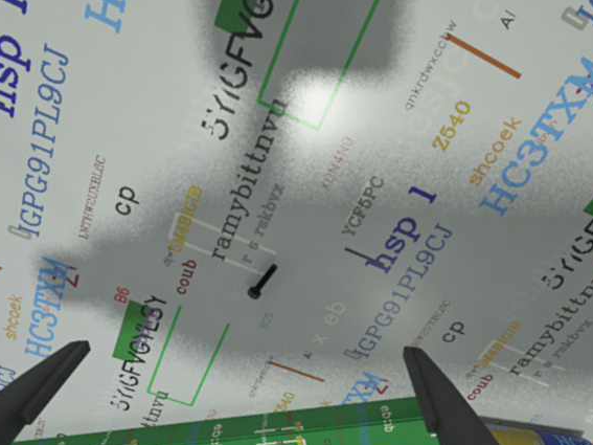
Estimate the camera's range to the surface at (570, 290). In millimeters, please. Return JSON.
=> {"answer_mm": 150}
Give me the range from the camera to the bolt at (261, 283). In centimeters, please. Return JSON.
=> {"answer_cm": 14.9}
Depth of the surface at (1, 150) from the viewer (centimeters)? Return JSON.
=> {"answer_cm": 13.5}
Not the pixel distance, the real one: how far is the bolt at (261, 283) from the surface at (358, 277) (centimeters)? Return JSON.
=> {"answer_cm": 4.0}
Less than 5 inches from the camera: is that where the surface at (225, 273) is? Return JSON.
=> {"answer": false}
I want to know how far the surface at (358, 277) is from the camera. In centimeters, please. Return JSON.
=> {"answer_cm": 15.1}
